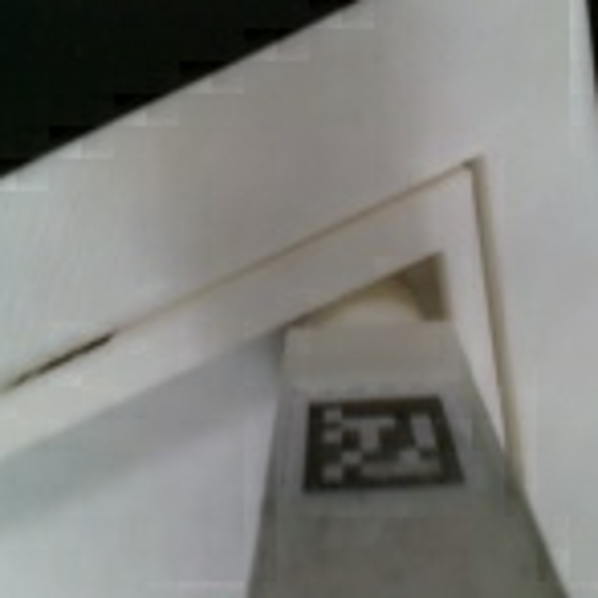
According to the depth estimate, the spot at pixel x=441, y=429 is 8.1 centimeters from the camera.
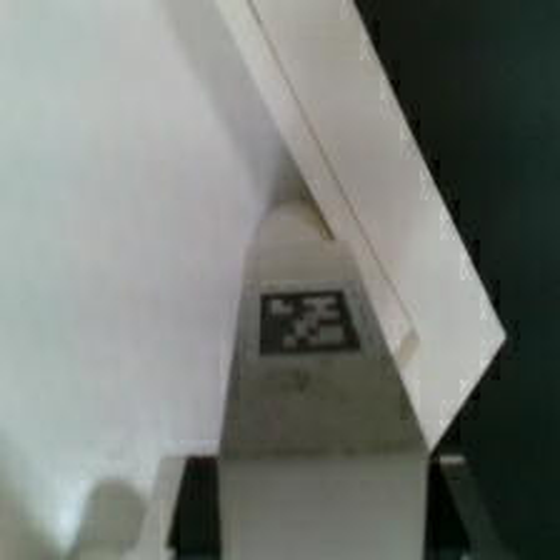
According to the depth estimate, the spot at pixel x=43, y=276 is 13.9 centimeters from the camera.
